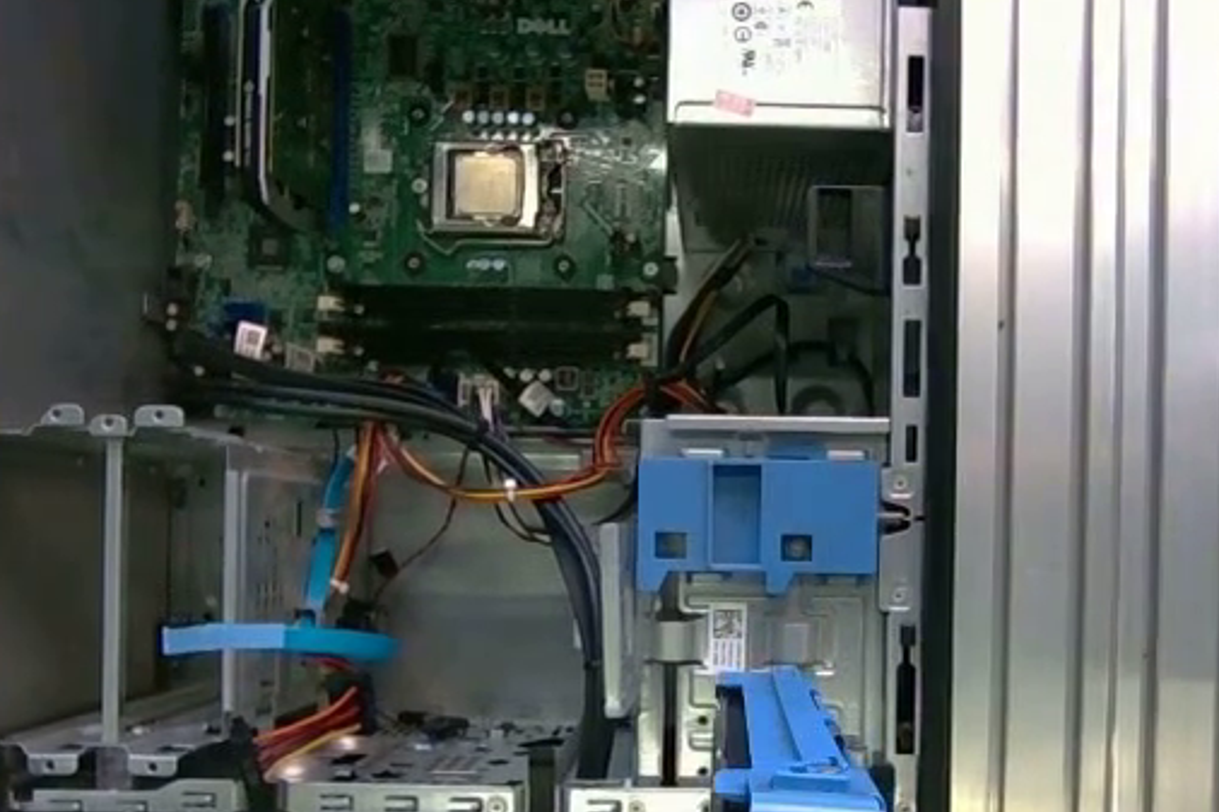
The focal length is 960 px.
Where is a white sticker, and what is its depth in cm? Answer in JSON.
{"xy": [786, 34], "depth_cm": 33.5}
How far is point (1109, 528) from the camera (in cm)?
49.6
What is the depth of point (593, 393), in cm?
46.9
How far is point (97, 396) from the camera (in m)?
0.414
